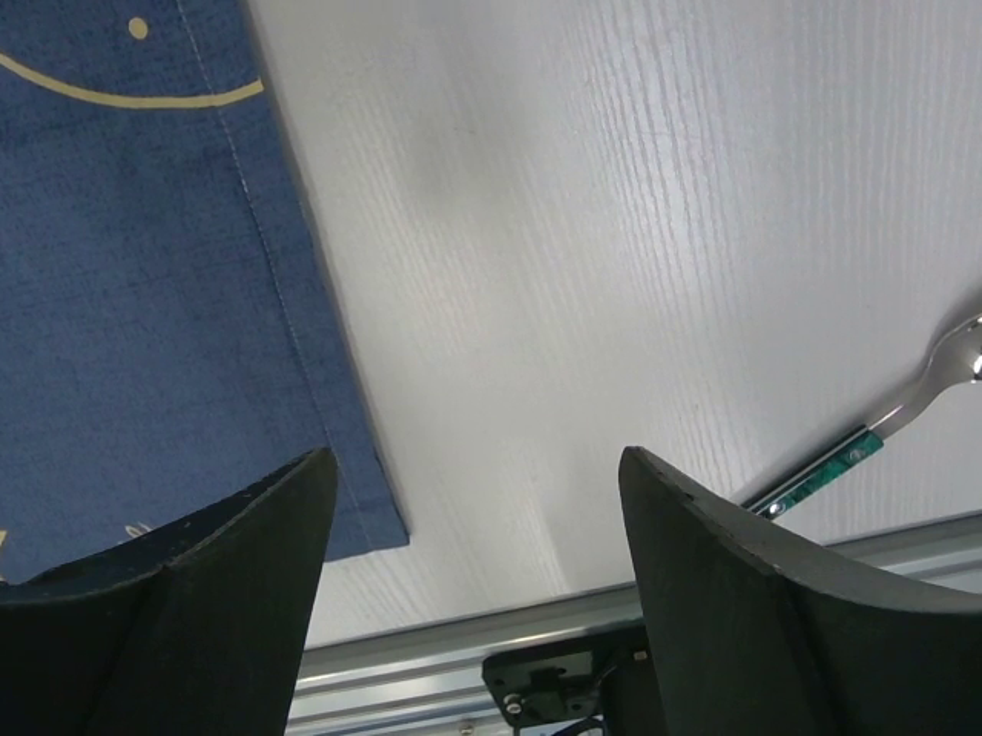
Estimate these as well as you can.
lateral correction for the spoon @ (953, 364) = Right
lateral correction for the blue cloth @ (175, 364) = Left
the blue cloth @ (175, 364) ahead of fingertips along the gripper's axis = 0.094 metres
